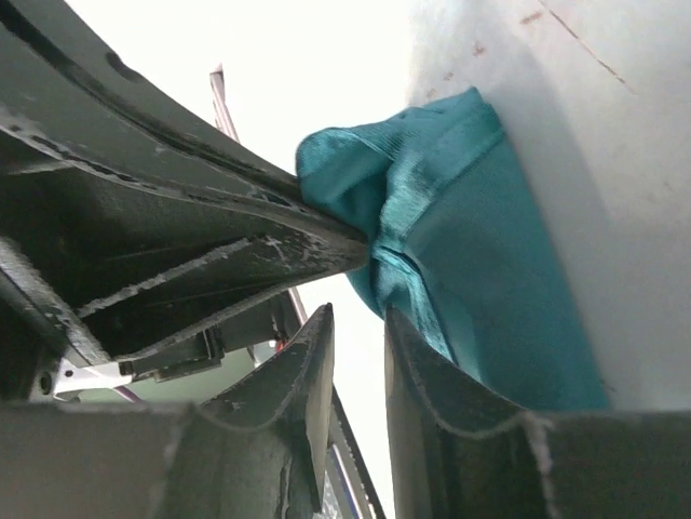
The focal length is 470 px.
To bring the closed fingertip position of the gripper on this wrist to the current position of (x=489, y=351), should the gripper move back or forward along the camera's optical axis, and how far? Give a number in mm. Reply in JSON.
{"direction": "back", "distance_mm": 36}

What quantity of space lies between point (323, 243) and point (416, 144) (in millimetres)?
38

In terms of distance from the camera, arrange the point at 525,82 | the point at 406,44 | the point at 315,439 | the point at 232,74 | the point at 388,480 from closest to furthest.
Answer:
1. the point at 315,439
2. the point at 525,82
3. the point at 406,44
4. the point at 388,480
5. the point at 232,74

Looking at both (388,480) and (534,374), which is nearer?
(534,374)

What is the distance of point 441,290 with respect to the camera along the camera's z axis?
0.387 feet

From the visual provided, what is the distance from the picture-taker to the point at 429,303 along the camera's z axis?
4.85 inches

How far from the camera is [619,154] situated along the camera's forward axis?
8.7cm

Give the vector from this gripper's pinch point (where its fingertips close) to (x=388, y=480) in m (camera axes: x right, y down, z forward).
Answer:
(0.023, 0.122, 0.142)

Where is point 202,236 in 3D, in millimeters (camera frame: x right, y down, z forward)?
(-37, -6, 122)

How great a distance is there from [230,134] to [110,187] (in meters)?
0.46

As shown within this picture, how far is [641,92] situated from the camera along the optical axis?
0.08m

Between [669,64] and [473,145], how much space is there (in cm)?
4.4

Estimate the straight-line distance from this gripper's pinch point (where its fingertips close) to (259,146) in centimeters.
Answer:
29.5

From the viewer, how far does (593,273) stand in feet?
0.33

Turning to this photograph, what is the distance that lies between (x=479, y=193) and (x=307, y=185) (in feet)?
0.15

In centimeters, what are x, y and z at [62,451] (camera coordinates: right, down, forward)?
(-1.9, 1.3, 3.2)

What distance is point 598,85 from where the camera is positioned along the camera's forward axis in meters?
0.09

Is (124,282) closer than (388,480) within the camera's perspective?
Yes

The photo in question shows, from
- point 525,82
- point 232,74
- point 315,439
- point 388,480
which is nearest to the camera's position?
point 315,439

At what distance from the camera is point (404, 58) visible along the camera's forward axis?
15.3 centimetres

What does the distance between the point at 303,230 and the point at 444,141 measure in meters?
0.04

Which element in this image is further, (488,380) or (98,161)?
(488,380)

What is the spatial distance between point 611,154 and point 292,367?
76 mm

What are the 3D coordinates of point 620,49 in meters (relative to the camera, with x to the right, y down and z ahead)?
(0.050, -0.038, 0.082)

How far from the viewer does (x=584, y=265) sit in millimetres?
102

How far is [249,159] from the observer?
12.5 cm

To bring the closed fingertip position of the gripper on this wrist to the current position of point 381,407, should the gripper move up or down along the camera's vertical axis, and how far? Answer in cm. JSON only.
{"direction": "down", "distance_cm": 6.8}
